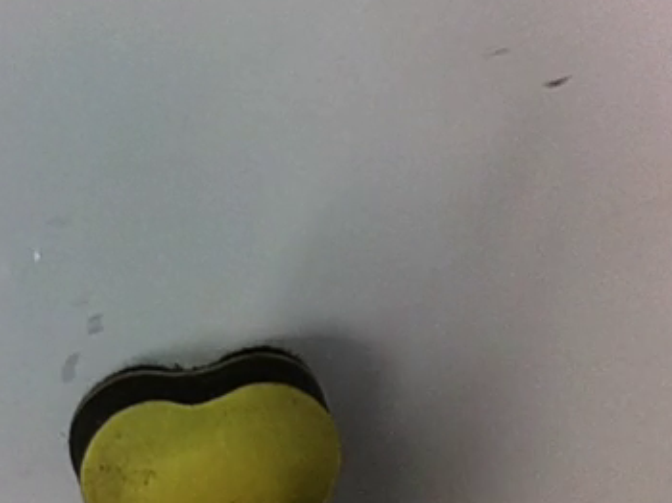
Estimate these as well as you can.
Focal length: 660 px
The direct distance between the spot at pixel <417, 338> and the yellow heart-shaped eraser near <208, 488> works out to 0.05 m.
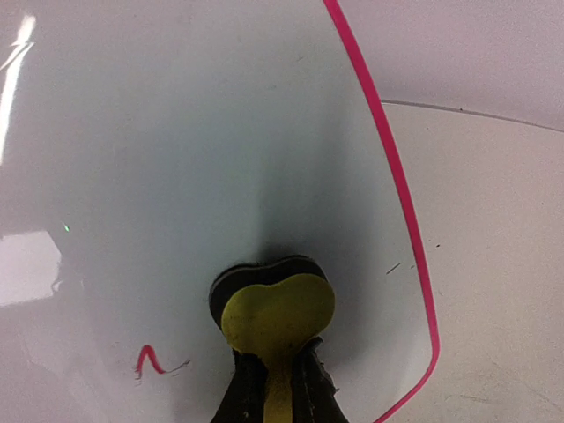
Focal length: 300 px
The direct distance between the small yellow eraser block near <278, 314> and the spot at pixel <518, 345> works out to 0.23 m.
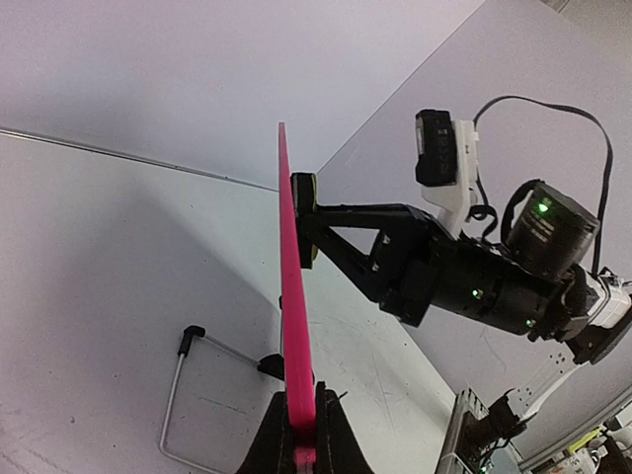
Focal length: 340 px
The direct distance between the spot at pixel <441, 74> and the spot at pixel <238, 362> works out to 0.88 m.
